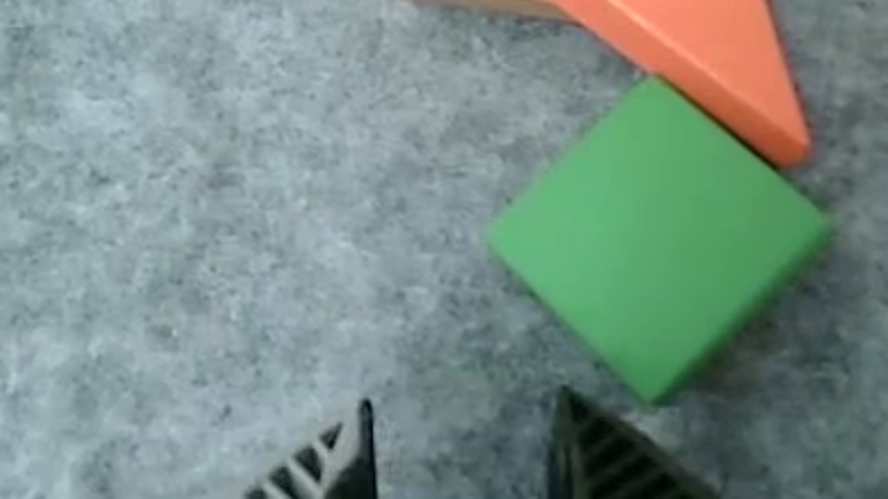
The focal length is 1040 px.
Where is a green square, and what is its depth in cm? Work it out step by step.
Pixel: (662, 236)
Edges: (566, 326), (746, 146)
Span in the image = sqrt((746 - 566)**2 + (326 - 146)**2) = 255 px
Real span ~ 3.4 cm
Distance = focal length * real span / span in the image = 1040 * 3.4 / 255 = 13.9 cm
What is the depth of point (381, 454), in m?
0.151
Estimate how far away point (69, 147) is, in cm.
16.5
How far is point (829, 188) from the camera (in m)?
0.151
